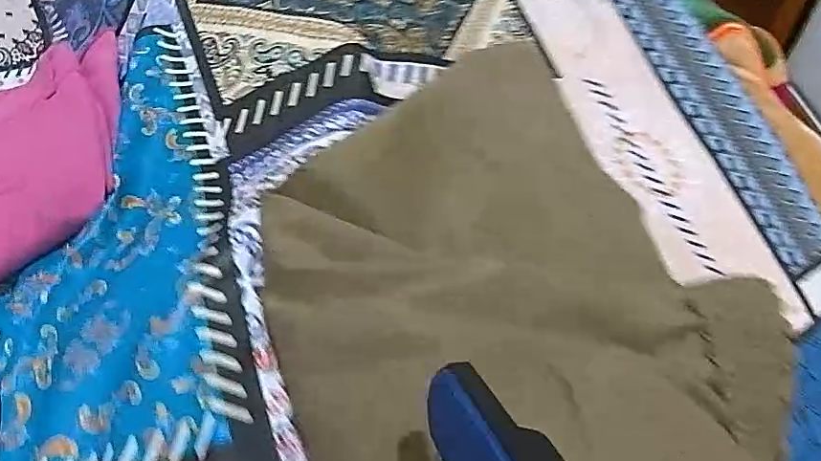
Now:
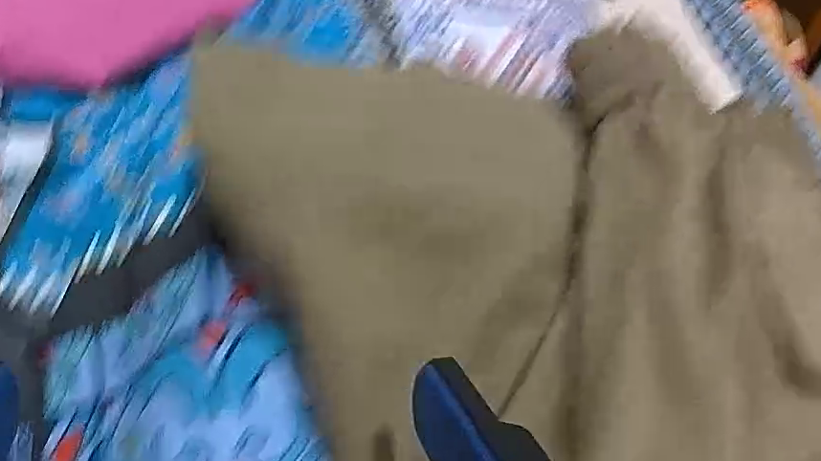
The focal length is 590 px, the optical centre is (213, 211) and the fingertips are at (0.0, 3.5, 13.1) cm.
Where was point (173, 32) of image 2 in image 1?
[38, 225]
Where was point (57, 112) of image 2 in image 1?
out of view
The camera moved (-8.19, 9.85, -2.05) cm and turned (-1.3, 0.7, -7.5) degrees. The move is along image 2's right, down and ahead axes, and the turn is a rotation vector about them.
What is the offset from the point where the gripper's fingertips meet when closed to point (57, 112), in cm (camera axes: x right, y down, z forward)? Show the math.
Same point in image 1: out of view, so can't triangulate
Depth by eye: about 33.4 cm
Right of the camera: about -9.1 cm
Down from the camera: about -5.8 cm
From the fingertips = (right, down, depth) - fingertips = (-9.1, -5.8, 33.4) - (0.0, 3.5, 13.1) = (-9.1, -9.3, 20.3) cm
Between the fingers? no
